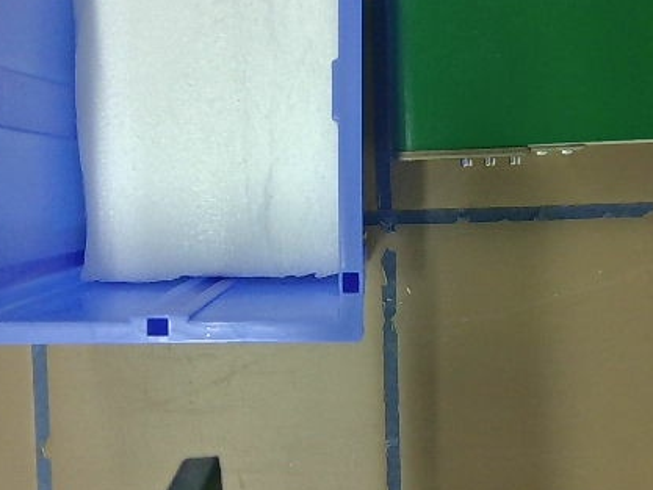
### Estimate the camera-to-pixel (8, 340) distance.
About 371 mm

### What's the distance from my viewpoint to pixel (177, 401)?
About 512 mm

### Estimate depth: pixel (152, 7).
About 458 mm

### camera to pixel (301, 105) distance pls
About 456 mm

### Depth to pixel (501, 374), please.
About 497 mm

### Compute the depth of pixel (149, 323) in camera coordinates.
About 367 mm

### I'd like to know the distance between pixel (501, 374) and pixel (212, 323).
About 228 mm

